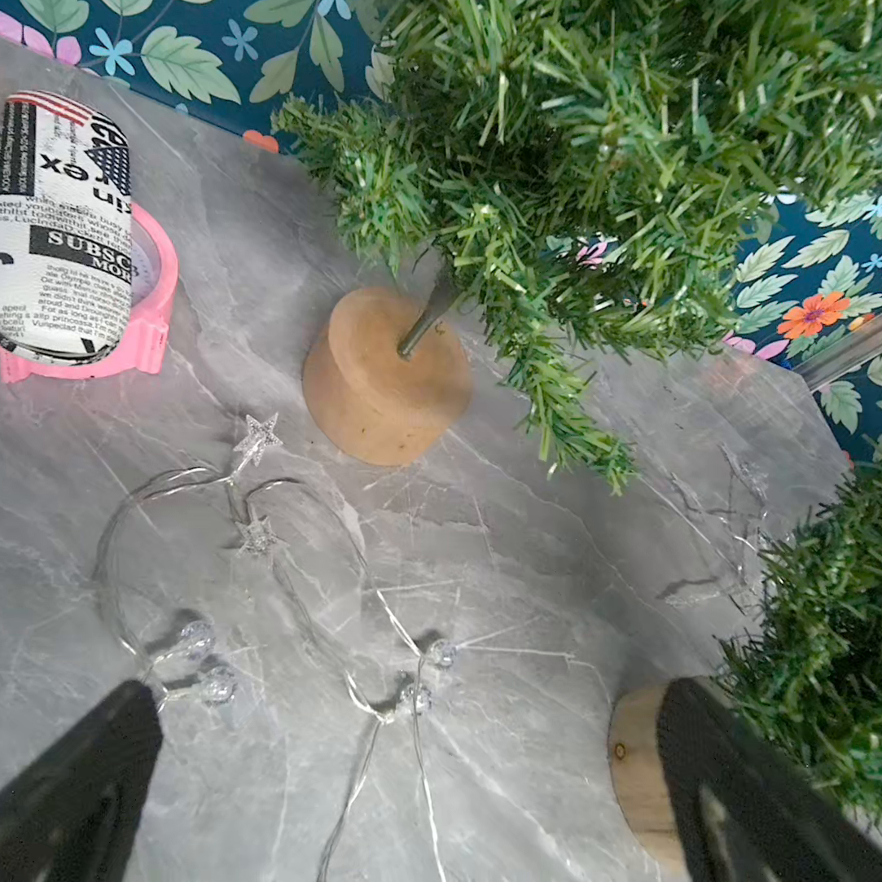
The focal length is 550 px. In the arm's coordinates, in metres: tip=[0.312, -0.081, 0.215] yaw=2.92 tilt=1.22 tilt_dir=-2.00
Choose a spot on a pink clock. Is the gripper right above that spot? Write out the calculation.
Pink clock: pixel (138, 354)
Spot straight below the gripper: (194, 813)
Gap right in the image ≈ -0.084 m
Gap up in the image ≈ 0.196 m
Image right, in the arm's axes = (cos(yaw), sin(yaw)) = (cos(2.92), sin(2.92)) = (-0.976, 0.220)
Image up, in the arm's axes = (-sin(yaw), cos(yaw)) = (-0.220, -0.976)
Move = gap right × image right + gap up × image up = -0.084 × (-0.976, 0.220) + 0.196 × (-0.220, -0.976) = (0.039, -0.210) m
Target = tip + move = (0.312, -0.081) + (0.039, -0.210) = (0.351, -0.291) m
Length of the move = √(0.039² + (-0.210)²) = 0.214 m
Lined up (within 0.02 m)? 0.214 ≥ 0.02, so no
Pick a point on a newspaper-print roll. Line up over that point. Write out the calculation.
Newspaper-print roll: pixel (57, 269)
Spot straight below the gripper: (194, 813)
Gap right in the image ≈ -0.120 m
Gap up in the image ≈ 0.179 m
Image right, in the arm's axes = (cos(yaw), sin(yaw)) = (cos(2.92), sin(2.92)) = (-0.976, 0.220)
Image up, in the arm's axes = (-sin(yaw), cos(yaw)) = (-0.220, -0.976)
Move = gap right × image right + gap up × image up = -0.120 × (-0.976, 0.220) + 0.179 × (-0.220, -0.976) = (0.078, -0.201) m
Target = tip + move = (0.312, -0.081) + (0.078, -0.201) = (0.390, -0.282) m
Length of the move = √(0.078² + (-0.201)²) = 0.216 m
Lined up to begin with (within 0.02 m)? 0.216 ≥ 0.02, so no
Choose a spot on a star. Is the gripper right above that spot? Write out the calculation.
Star: pixel (258, 439)
Spot straight below the gripper: (194, 813)
Gap right in the image ≈ -0.008 m (measured in the arm's xy plane; from this camera angle, the point appears right of the landing spot)
Gap up in the image ≈ 0.175 m
Image right, in the arm's axes = (cos(yaw), sin(yaw)) = (cos(2.92), sin(2.92)) = (-0.976, 0.220)
Image up, in the arm's axes = (-sin(yaw), cos(yaw)) = (-0.220, -0.976)
Move = gap right × image right + gap up × image up = -0.008 × (-0.976, 0.220) + 0.175 × (-0.220, -0.976) = (-0.031, -0.173) m
Target = tip + move = (0.312, -0.081) + (-0.031, -0.173) = (0.281, -0.254) m
Length of the move = √((-0.031)² + (-0.173)²) = 0.176 m
Lined up (within 0.02 m)? 0.176 ≥ 0.02, so no
